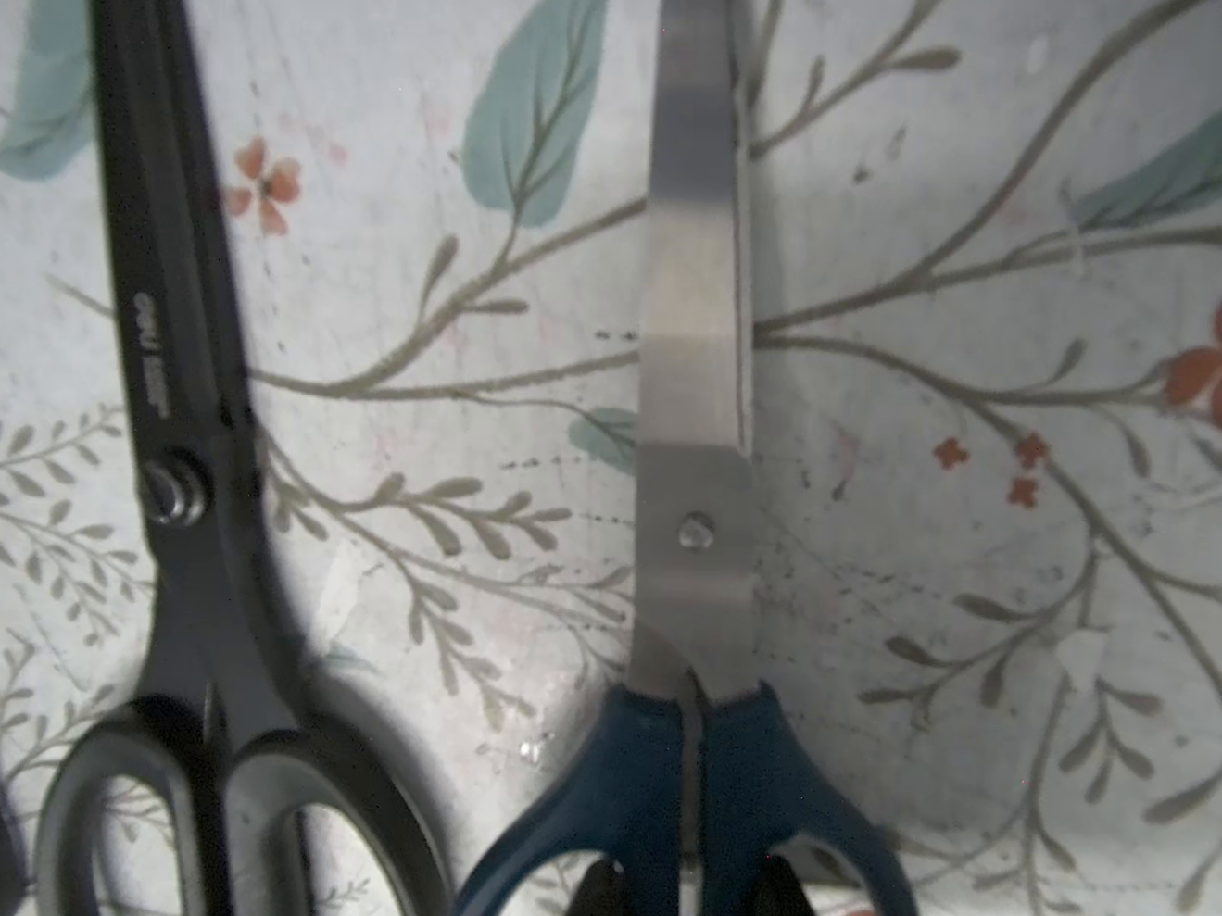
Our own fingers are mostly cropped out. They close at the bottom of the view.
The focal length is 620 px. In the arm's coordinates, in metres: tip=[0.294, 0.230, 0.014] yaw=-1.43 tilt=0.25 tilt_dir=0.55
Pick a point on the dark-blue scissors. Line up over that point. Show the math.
Dark-blue scissors: at (608, 810)
Spot straight below the gripper: (730, 897)
Offset right in the image ≈ -0.015 m
Offset up in the image ≈ 0.020 m
Image right, in the arm's axes = (cos(yaw), sin(yaw)) = (cos(-1.43), sin(-1.43)) = (0.140, -0.990)
Image up, in the arm's axes = (-sin(yaw), cos(yaw)) = (0.990, 0.140)
Move = offset right * image right + offset up * image up = -0.015 * (0.140, -0.990) + 0.020 * (0.990, 0.140) = (0.018, 0.018) m
New position = tip + move = (0.294, 0.230) + (0.018, 0.018) = (0.312, 0.248) m
Length of the move = sqrt(0.018^2 + 0.018^2) = 0.025 m
Lined up already (within 0.02 m)? 0.025 >= 0.02, so no
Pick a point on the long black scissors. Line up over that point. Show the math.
Long black scissors: at (219, 737)
Spot straight below the gripper: (730, 897)
Offset right in the image ≈ -0.083 m
Offset up in the image ≈ 0.018 m
Image right, in the arm's axes = (cos(yaw), sin(yaw)) = (cos(-1.43), sin(-1.43)) = (0.140, -0.990)
Image up, in the arm's axes = (-sin(yaw), cos(yaw)) = (0.990, 0.140)
Move = offset right * image right + offset up * image up = -0.083 * (0.140, -0.990) + 0.018 * (0.990, 0.140) = (0.006, 0.085) m
New position = tip + move = (0.294, 0.230) + (0.006, 0.085) = (0.300, 0.315) m
Length of the move = sqrt(0.006^2 + 0.085^2) = 0.085 m
Lined up already (within 0.02 m)? 0.085 >= 0.02, so no
